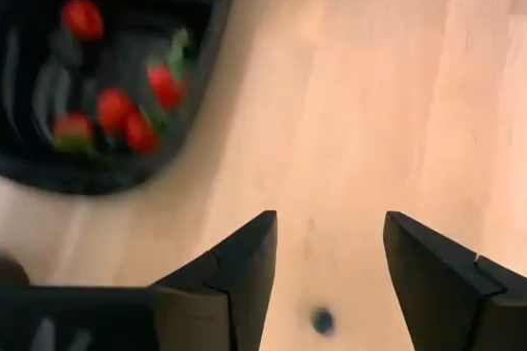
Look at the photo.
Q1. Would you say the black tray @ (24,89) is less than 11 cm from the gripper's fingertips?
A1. No

